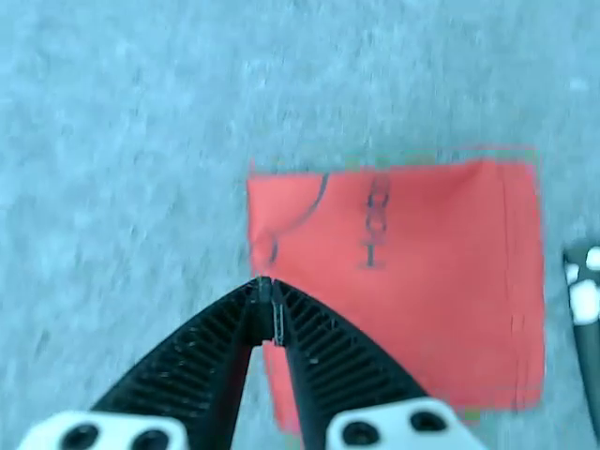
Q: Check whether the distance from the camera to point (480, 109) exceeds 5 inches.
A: Yep
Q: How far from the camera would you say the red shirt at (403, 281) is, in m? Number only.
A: 0.241
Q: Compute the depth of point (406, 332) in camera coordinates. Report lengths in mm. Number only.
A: 240
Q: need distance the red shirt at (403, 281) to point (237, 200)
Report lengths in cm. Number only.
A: 10.7
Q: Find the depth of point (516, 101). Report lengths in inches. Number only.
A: 10.4
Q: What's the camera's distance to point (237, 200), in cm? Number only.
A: 25.3
